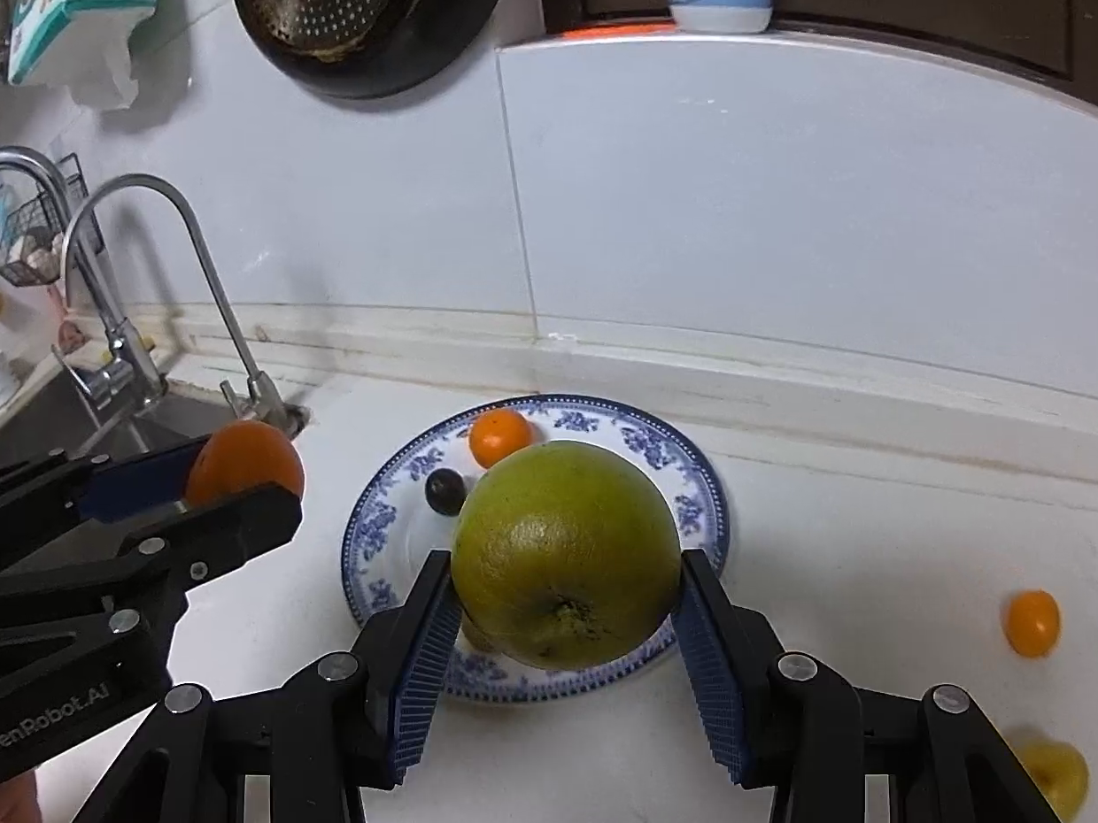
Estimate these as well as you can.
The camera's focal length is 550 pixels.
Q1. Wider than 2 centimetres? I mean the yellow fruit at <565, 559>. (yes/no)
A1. yes

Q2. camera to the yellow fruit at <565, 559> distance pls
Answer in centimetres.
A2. approx. 9.6 centimetres

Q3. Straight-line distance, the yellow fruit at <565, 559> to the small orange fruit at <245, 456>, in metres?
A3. approx. 0.112 metres

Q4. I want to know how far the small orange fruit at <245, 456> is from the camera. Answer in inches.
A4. approx. 5.8 inches

